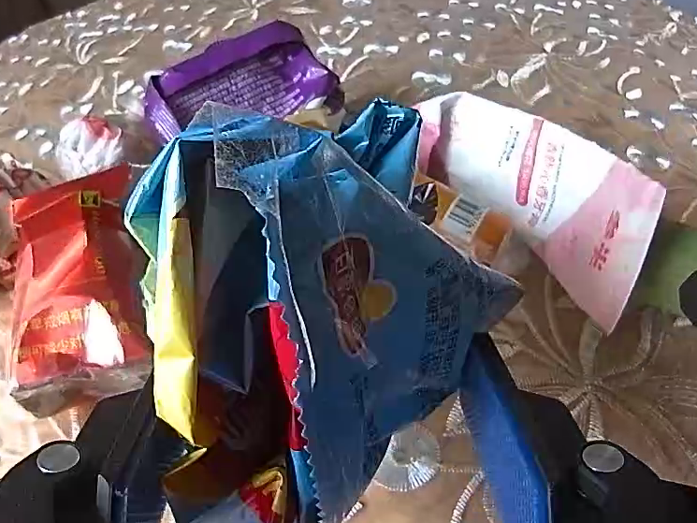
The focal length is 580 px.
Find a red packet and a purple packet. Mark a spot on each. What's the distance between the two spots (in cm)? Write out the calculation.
Red packet: at (70, 275), depth: about 16.8 cm
Purple packet: at (230, 85), depth: about 25.1 cm
Offset in the image plane: about 8.5 cm
Depth offset = 25.1 - 16.8 = 8.3 cm
Total distance = sqrt(offset in the image plane^2 + depth offset^2) = sqrt(8.5^2 + 8.3^2) = 11.9 cm
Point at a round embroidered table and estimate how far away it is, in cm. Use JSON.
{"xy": [604, 69], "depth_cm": 33.6}
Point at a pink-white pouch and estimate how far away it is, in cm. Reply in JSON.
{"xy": [546, 193], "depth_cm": 19.1}
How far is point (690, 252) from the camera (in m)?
0.160
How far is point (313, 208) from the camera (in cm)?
8.4
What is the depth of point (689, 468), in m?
0.144
